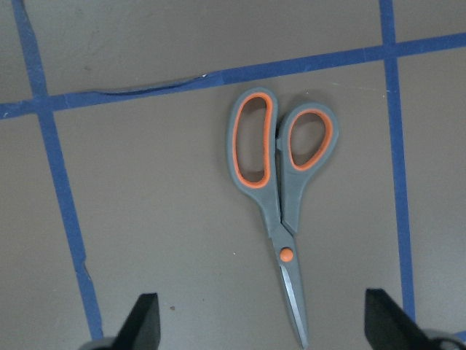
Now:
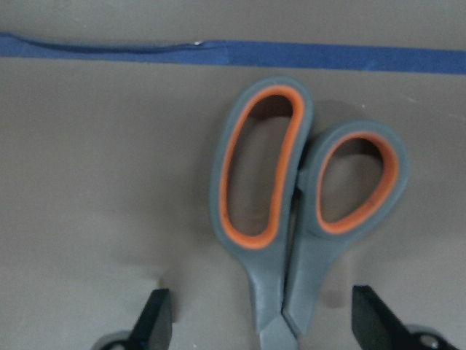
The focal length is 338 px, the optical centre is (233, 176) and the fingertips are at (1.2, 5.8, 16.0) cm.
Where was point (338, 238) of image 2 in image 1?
[305, 173]
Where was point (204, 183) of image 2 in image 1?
[223, 156]
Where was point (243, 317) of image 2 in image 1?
[259, 231]
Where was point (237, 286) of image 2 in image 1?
[252, 212]
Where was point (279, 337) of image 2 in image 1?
[283, 237]
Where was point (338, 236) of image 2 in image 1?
[305, 171]
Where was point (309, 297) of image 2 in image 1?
[295, 210]
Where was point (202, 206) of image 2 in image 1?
[224, 170]
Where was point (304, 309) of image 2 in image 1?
[294, 217]
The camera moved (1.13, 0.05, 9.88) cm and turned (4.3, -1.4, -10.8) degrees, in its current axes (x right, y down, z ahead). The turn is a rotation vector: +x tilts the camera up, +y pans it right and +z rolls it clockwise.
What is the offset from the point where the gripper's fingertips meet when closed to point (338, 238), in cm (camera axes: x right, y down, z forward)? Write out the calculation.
Match in image 1: (305, 173)
Lens distortion: small
Without the rotation = (305, 173) rotated by (-4.3, 1.4, 10.8) degrees = (311, 213)
Shift in x = 311 - 338 = -27 px
Pixels from centre = 311 - 233 = 78 px
Depth = (focal length * move right - pixels from centre * move ahead) / shift = (338 * 1.13 - 78 * 9.88) / (-27) = (381.94 - 770.64) / (-27) = -388.7 / (-27) = 14.4 cm
Right of the camera = (x - centre x) * depth / focal length = (338 - 233) * 14.4 / 338 = 4.5 cm
Down from the camera = (y - centre y) * depth / focal length = (238 - 176) * 14.4 / 338 = 2.6 cm
Offset = (right, down, depth) - fingertips = (4.5, 2.6, 14.4) - (1.2, 5.8, 16.0) = (3.3, -3.2, -1.6) cm
Between the fingers? no
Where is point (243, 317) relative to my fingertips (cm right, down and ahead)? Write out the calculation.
Match in image 1: (259, 231)
Lens distortion: small
Without the rotation = (259, 231) rotated by (-4.3, 1.4, 10.8) degrees = (254, 262)
Shift in y = 262 - 317 = -55 px
Pixels from centre = 262 - 176 = 86 px
Depth = (focal length * move down - pixels from centre * move ahead) / shift = (338 * 0.05 - 86 * 9.88) / (-55) = (16.9 - 849.68) / (-55) = -832.78 / (-55) = 15.1 cm
Right of the camera = (x - centre x) * depth / focal length = (243 - 233) * 15.1 / 338 = 0.4 cm
Down from the camera = (y - centre y) * depth / focal length = (317 - 176) * 15.1 / 338 = 6.3 cm
Offset = (right, down, depth) - fingertips = (0.4, 6.3, 15.1) - (1.2, 5.8, 16.0) = (-0.8, 0.5, -0.9) cm
Between the fingers? yes
